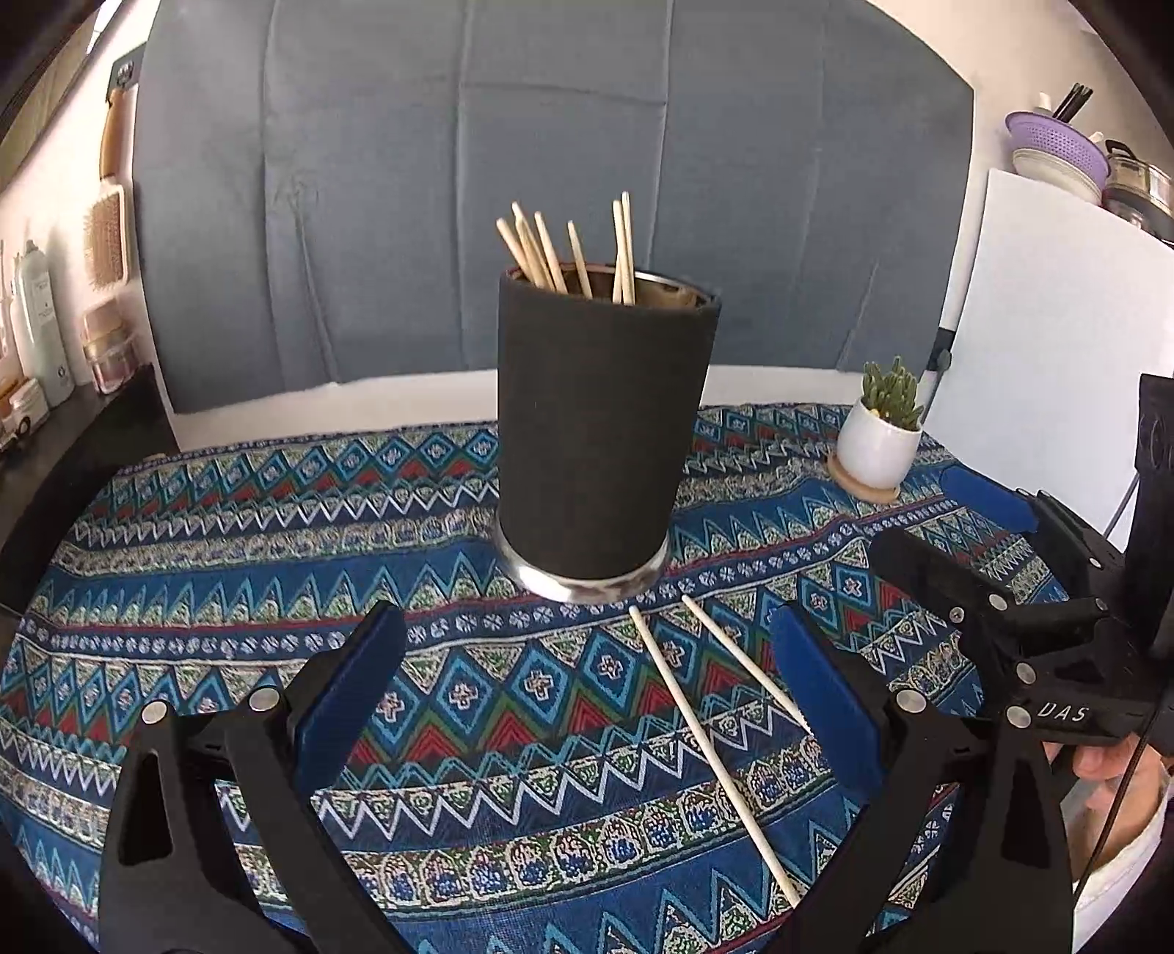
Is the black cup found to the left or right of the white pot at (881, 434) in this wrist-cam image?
left

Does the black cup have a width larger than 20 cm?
no

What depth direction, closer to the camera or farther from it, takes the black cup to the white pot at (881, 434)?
farther

